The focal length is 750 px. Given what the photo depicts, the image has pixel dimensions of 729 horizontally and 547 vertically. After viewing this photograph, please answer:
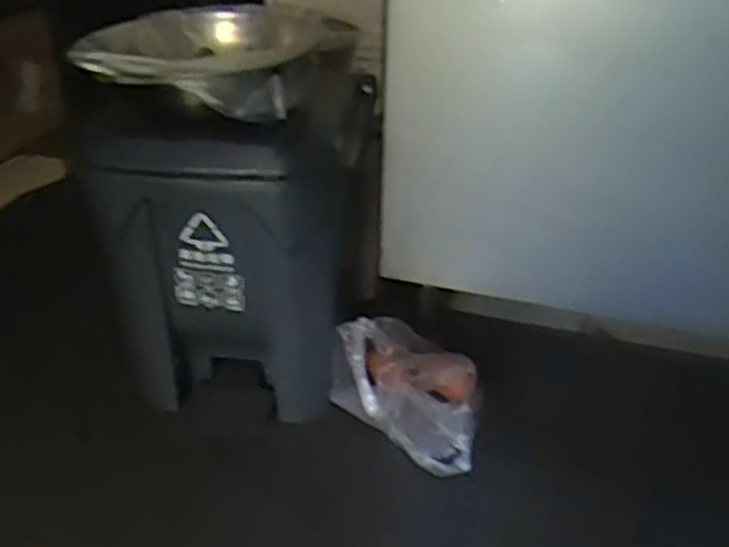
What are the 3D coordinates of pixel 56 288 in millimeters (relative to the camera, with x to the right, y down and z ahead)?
(-717, 36, 1741)

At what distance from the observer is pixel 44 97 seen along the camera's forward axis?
1866mm

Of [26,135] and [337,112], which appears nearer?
[337,112]

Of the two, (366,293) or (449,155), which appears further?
(366,293)

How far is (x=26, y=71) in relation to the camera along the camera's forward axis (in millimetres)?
1823

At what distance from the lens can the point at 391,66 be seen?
1.014 meters

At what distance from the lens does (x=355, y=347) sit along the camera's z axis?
98.6 cm

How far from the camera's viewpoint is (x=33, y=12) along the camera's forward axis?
184.1 centimetres

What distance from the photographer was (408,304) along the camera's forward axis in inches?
54.29

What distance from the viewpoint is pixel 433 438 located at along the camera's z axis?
1.021 metres

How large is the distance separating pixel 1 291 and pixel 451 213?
1122mm

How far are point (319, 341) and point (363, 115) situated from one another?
1.069ft

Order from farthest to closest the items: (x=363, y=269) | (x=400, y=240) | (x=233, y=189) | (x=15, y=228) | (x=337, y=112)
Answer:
(x=15, y=228) > (x=363, y=269) > (x=400, y=240) > (x=337, y=112) > (x=233, y=189)

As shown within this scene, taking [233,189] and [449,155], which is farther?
[449,155]

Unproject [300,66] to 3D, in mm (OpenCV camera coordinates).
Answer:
(-77, -251, 906)

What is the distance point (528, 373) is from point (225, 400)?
59.7 centimetres

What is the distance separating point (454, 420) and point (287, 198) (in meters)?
0.350

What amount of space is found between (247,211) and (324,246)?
0.131 meters

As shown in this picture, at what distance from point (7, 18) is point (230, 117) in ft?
3.980

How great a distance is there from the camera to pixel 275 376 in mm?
1095

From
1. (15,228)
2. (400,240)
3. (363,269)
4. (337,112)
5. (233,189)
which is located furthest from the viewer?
(15,228)

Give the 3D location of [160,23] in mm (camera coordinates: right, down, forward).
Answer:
(-273, -334, 1000)

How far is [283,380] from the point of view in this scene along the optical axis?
1.096 meters
